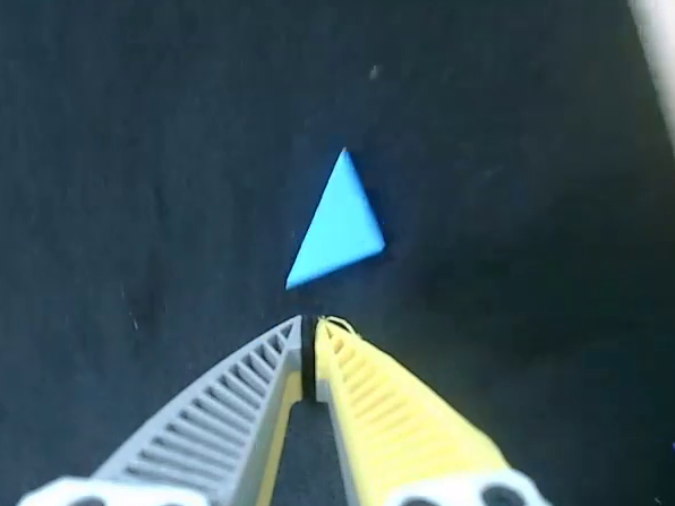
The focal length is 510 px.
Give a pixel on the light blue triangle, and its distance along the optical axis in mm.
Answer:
(338, 225), 161 mm

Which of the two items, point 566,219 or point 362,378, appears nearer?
point 362,378

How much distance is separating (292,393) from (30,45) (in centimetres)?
16.2

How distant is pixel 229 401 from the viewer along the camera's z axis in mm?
98

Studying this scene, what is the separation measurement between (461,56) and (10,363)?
0.628 ft

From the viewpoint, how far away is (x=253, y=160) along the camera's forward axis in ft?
0.57

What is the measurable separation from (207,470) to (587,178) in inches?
5.39

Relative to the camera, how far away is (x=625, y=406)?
0.519ft

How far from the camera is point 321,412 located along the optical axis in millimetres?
171

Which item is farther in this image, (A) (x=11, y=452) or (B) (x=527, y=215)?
(A) (x=11, y=452)

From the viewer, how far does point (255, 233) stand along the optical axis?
0.17m

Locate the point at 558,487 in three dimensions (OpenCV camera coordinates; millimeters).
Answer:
(69, 73, 162)

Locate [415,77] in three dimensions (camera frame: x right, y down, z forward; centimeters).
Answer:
(2.5, -5.6, 16.6)

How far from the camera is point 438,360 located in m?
0.17

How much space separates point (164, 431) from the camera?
8.9cm

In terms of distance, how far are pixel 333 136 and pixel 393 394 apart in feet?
0.32

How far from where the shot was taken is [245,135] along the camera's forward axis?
17.4 centimetres

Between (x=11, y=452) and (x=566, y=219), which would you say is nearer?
(x=566, y=219)
